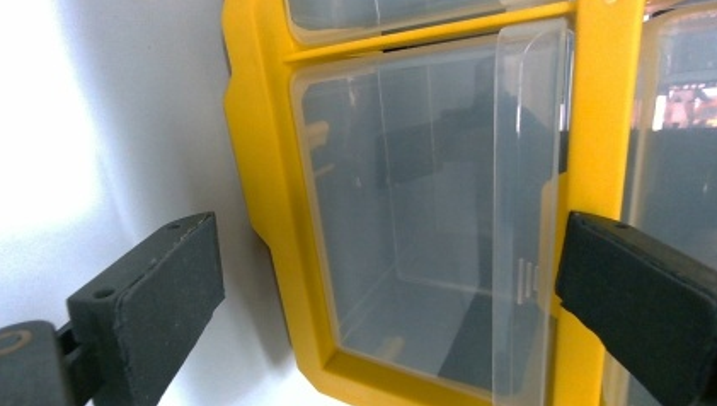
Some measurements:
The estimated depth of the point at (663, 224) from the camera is 8 centimetres.
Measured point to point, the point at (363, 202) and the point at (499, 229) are 5 centimetres apart.
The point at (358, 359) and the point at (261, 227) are 7 centimetres apart.
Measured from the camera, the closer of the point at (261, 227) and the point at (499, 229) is the point at (499, 229).
